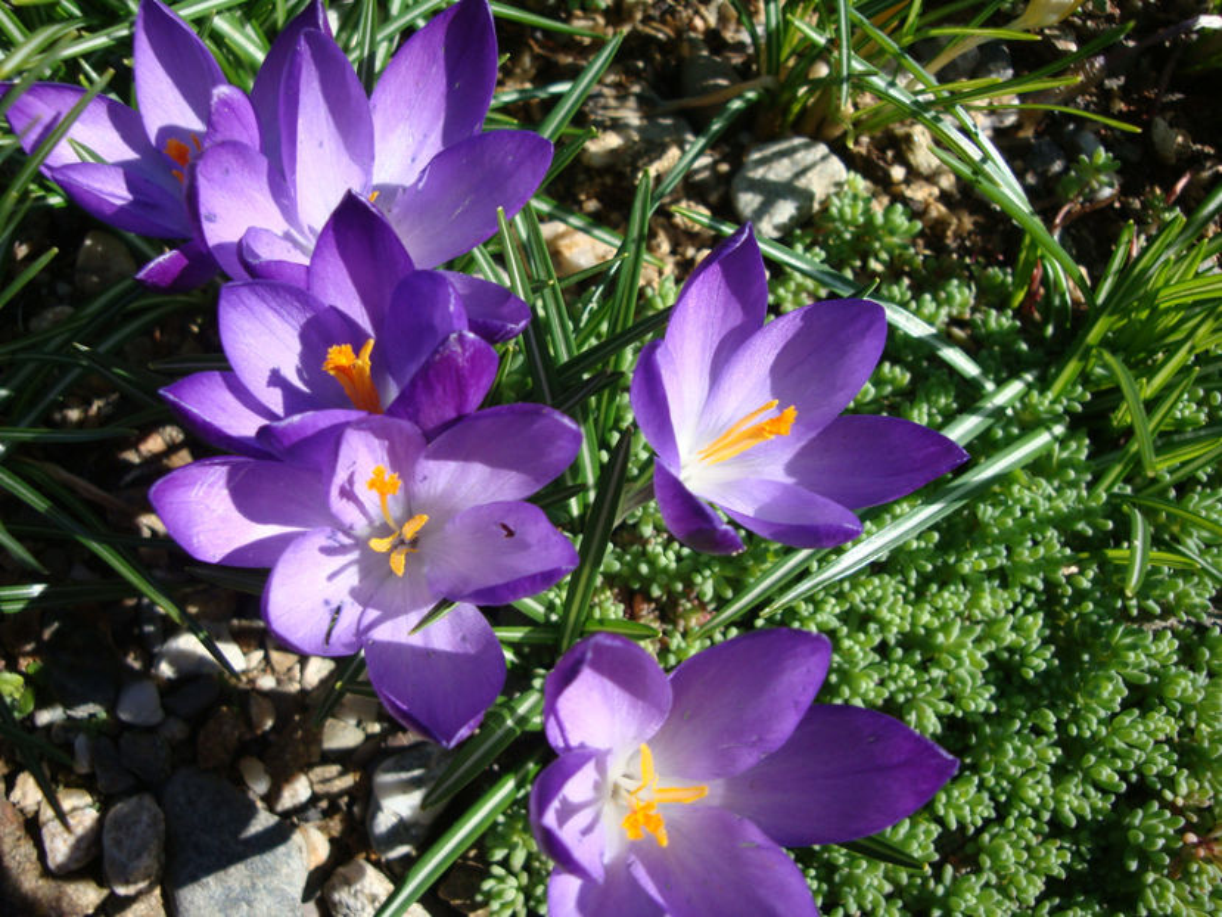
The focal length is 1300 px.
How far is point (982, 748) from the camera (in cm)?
26.0
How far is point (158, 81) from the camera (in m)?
0.211
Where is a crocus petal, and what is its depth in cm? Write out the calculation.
Position in the image: (839, 777)
Opposite edges: (718, 804), (951, 757)
Span in the image = sqrt((951 - 718)^2 + (804 - 757)^2) = 238 px
True span ≈ 3.4 cm
Distance from the camera = focal length * true span / span in the image = 1300 * 3.4 / 238 = 18.6 cm
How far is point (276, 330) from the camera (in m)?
0.188
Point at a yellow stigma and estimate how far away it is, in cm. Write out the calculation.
Position in the image: (749, 432)
Opposite edges: (699, 459), (796, 409)
Span in the image = sqrt((796 - 699)^2 + (459 - 409)^2) = 109 px
True span ≈ 1.7 cm
Distance from the camera = focal length * true span / span in the image = 1300 * 1.7 / 109 = 20.3 cm
